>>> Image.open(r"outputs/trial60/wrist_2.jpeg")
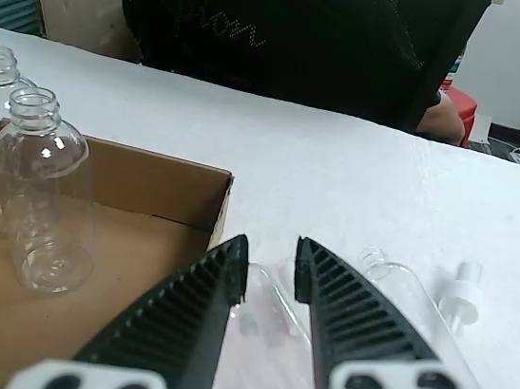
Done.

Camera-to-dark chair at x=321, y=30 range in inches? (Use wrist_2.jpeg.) I'd estimate 21.0 in.
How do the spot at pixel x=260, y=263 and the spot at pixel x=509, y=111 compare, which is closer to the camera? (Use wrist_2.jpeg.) Going with the spot at pixel x=260, y=263.
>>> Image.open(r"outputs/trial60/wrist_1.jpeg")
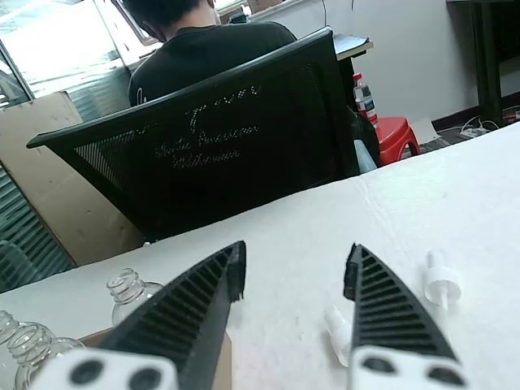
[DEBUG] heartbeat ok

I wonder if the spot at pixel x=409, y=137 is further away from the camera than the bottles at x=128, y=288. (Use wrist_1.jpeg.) Yes.
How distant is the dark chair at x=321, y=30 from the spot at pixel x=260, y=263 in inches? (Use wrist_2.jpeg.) It's about 14.2 in.
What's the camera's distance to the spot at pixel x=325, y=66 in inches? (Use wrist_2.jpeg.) 22.7 in, roughly.
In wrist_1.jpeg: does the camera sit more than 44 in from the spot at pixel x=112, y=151 No.
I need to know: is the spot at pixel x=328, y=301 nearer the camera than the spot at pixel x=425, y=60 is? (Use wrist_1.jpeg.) Yes.
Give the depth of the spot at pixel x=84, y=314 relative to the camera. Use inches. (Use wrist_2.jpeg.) Approximately 9.3 in.
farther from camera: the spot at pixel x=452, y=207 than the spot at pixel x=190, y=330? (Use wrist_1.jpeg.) Yes.
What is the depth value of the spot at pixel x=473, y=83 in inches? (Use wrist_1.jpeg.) Depth: 93.2 in.
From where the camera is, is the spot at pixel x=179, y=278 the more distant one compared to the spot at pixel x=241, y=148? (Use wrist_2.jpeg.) No.
